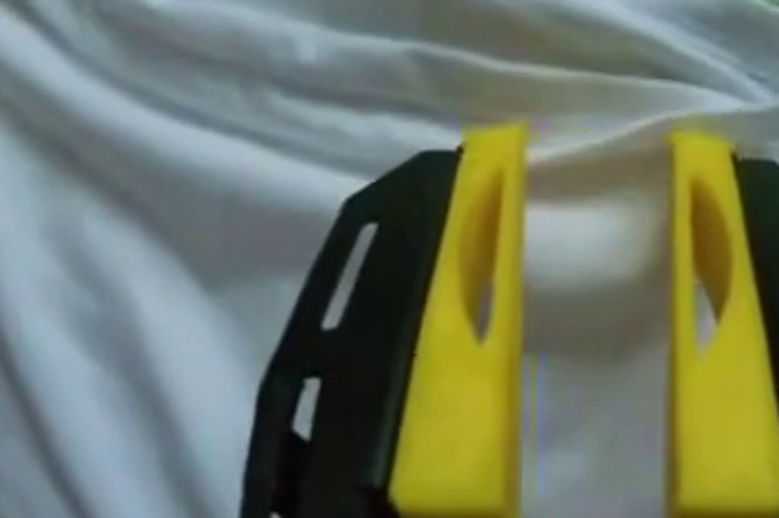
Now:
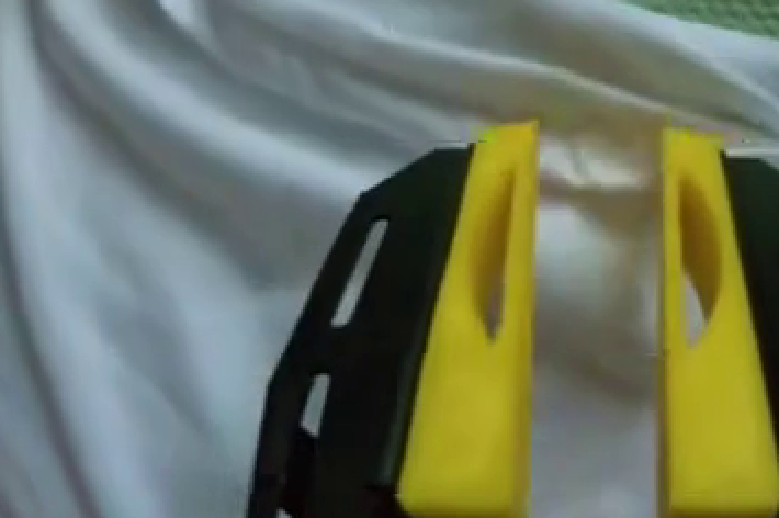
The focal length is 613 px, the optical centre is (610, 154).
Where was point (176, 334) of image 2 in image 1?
[146, 331]
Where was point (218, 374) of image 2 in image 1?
[189, 363]
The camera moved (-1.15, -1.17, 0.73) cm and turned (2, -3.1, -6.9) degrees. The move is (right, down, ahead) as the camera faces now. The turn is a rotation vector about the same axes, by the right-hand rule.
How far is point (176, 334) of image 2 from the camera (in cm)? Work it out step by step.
Match in image 1: (146, 331)
Lens distortion: too large to triangulate
Depth by eye: about 16.3 cm
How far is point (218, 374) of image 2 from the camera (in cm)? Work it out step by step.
Match in image 1: (189, 363)
Lens distortion: too large to triangulate
Depth by eye: about 16.1 cm
